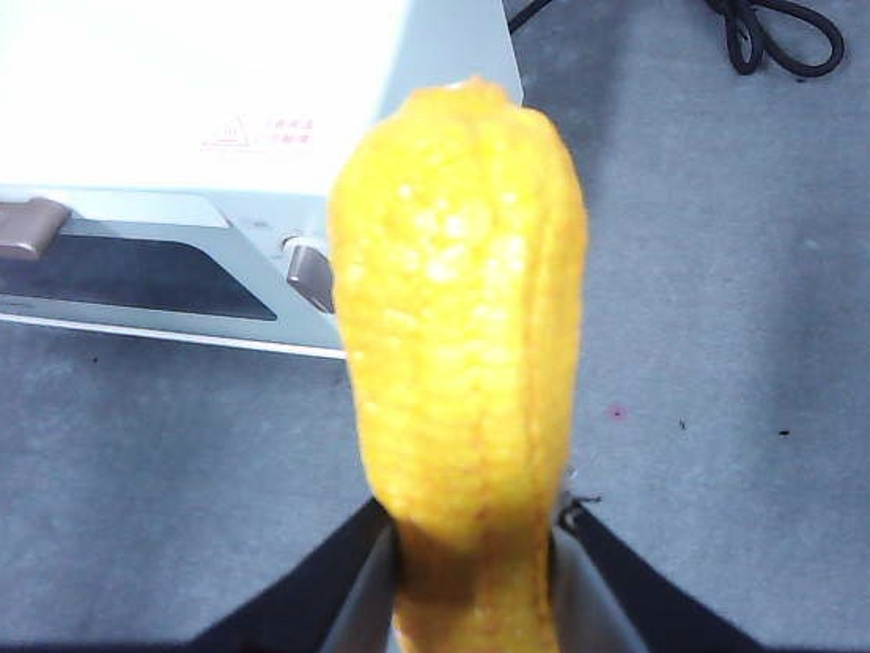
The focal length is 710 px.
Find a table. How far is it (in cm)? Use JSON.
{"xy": [749, 317], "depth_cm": 42.6}
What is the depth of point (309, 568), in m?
0.094
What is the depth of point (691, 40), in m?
0.516
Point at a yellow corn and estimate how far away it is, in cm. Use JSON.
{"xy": [457, 317], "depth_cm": 9.6}
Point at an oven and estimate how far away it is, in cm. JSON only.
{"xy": [199, 93], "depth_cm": 29.8}
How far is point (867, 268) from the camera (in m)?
0.421
